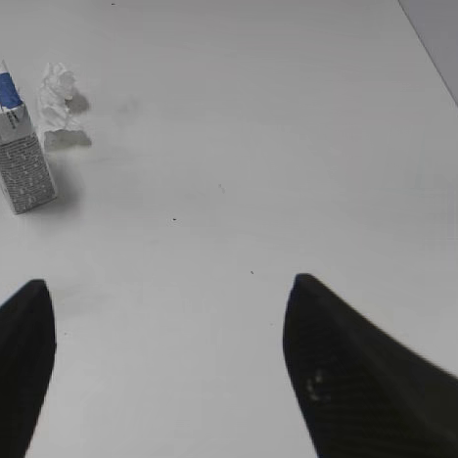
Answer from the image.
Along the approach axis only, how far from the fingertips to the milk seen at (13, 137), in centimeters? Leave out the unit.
24.3
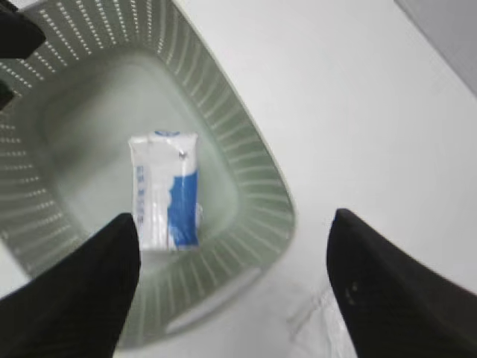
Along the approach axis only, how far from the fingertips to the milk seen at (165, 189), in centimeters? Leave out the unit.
9.6
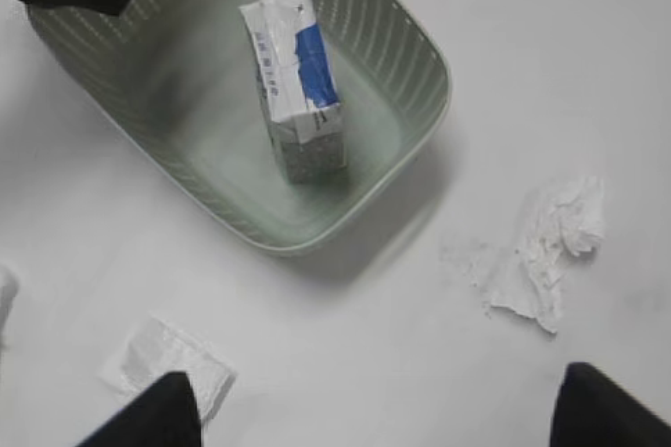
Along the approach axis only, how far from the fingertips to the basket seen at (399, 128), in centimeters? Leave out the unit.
33.7
